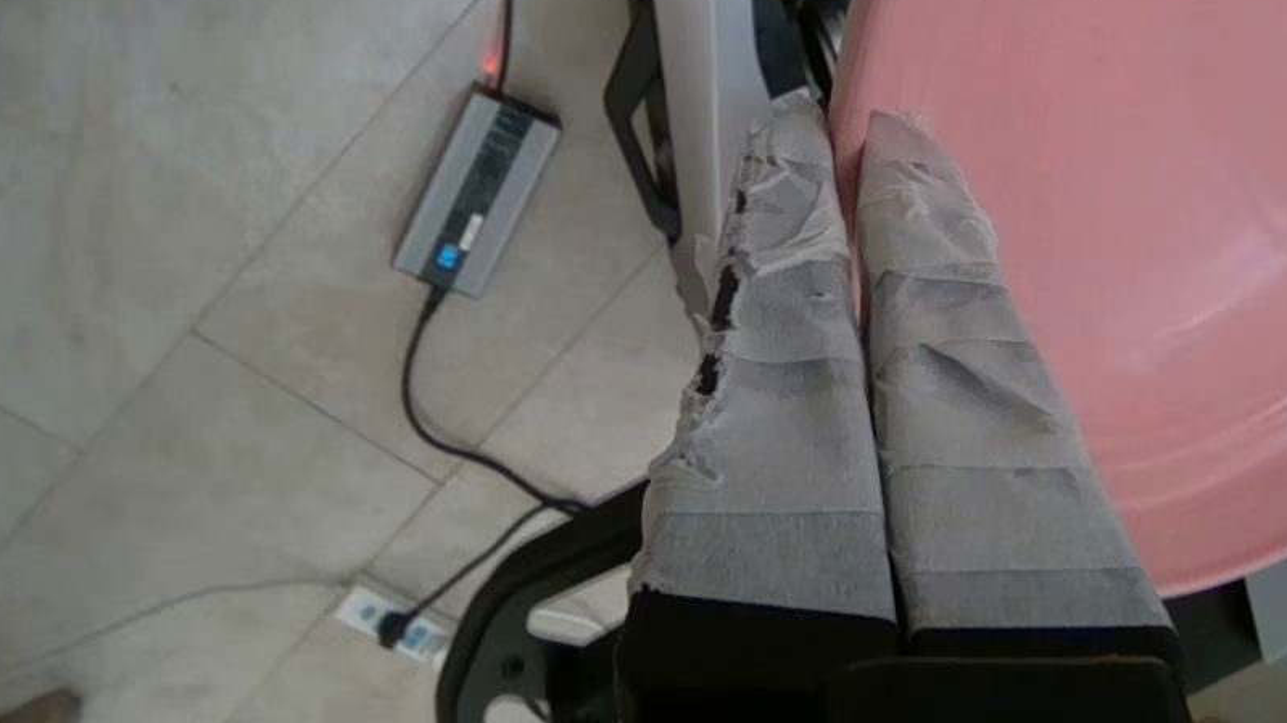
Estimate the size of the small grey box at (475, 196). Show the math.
Physical size ≈ 21.5 cm
Edges: (433, 285), (520, 103)
Size in pixels = sqrt((520 - 433)^2 + (285 - 103)^2) = 202 px
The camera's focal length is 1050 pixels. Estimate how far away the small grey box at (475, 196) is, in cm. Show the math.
Depth = focal length * physical size / size in pixels = 1050 * 21.5 / 202 = 111.8 cm
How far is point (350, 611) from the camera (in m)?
1.242
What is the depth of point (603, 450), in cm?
127.5
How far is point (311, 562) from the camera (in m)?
1.226
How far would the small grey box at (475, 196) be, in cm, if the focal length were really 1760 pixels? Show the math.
Depth = focal length * physical size / size in pixels = 1760 * 21.5 / 202 = 187.3 cm
